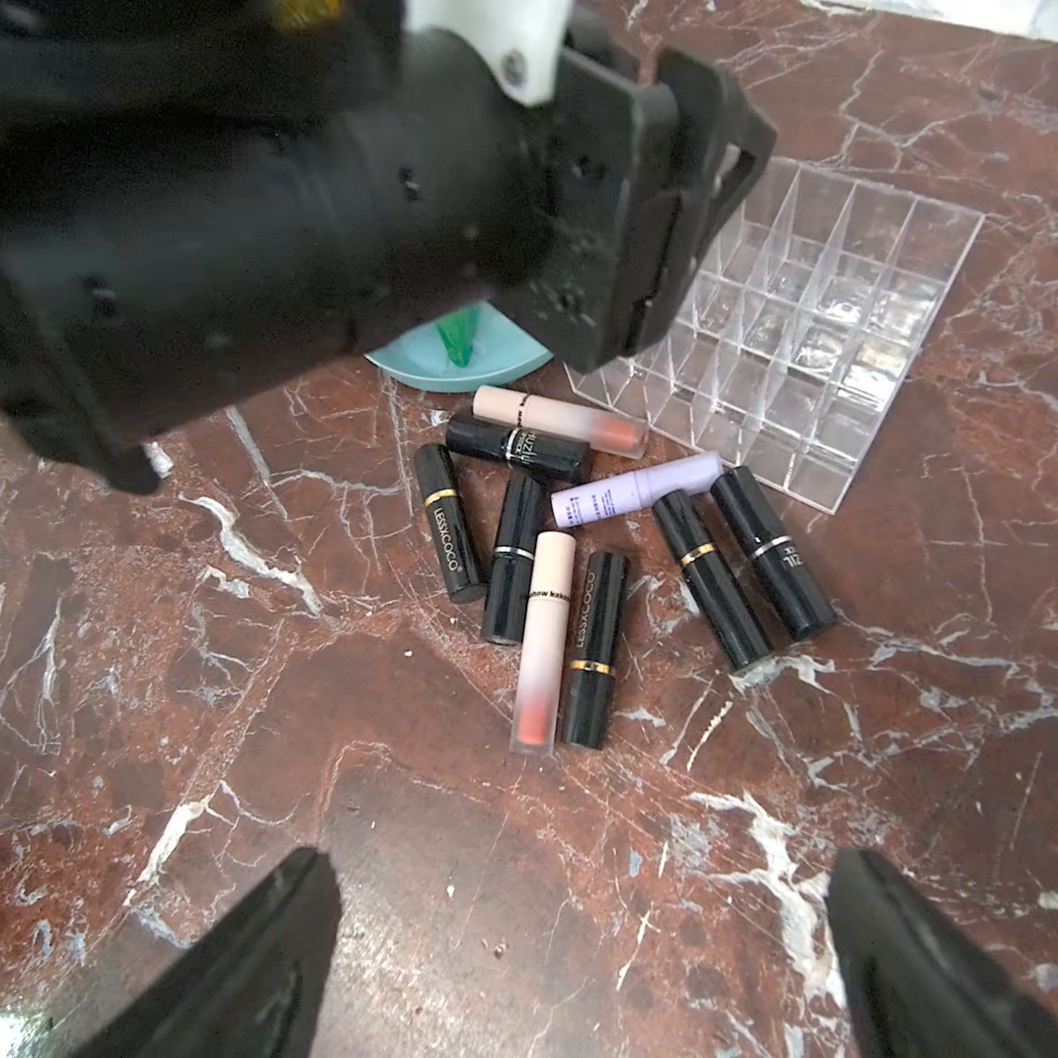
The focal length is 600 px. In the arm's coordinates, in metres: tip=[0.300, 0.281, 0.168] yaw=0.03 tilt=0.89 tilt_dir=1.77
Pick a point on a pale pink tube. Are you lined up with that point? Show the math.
Pale pink tube: pixel (555, 545)
Going straight down, the gripper lands at: (663, 837)
Error right in the picture: about -0.043 m
Error up in the picture: about 0.114 m
Picture right, in the arm's axes = (cos(yaw), sin(yaw)) = (cos(0.03), sin(0.03)) = (1.000, 0.030)
Picture up, in the arm's axes = (-sin(yaw), cos(yaw)) = (-0.030, 1.000)
Move = error right * picture right + error up * picture up = -0.043 * (1.000, 0.030) + 0.114 * (-0.030, 1.000) = (-0.046, 0.113) m
Target = tip + move = (0.300, 0.281) + (-0.046, 0.113) = (0.254, 0.394) m
Length of the move = sqrt((-0.046)^2 + 0.113^2) = 0.122 m
Lined up (within 0.02 m)? 0.122 >= 0.02, so no
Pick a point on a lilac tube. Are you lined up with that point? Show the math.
Lilac tube: pixel (626, 494)
Going straight down, the gripper lands at: (663, 837)
Error right in the picture: about -0.010 m
Error up in the picture: about 0.136 m
Picture right, in the arm's axes = (cos(yaw), sin(yaw)) = (cos(0.03), sin(0.03)) = (1.000, 0.030)
Picture up, in the arm's axes = (-sin(yaw), cos(yaw)) = (-0.030, 1.000)
Move = error right * picture right + error up * picture up = -0.010 * (1.000, 0.030) + 0.136 * (-0.030, 1.000) = (-0.014, 0.136) m
Target = tip + move = (0.300, 0.281) + (-0.014, 0.136) = (0.286, 0.417) m
Length of the move = sqrt((-0.014)^2 + 0.136^2) = 0.137 m
Lined up (within 0.02 m)? 0.137 >= 0.02, so no
